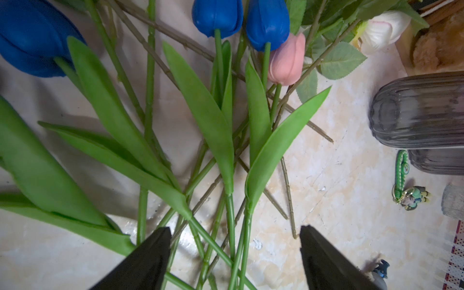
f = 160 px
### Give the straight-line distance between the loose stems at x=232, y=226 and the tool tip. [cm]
about 5.9 centimetres

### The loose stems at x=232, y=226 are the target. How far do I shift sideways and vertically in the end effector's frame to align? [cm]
0.2 centimetres to the left; 4.4 centimetres down

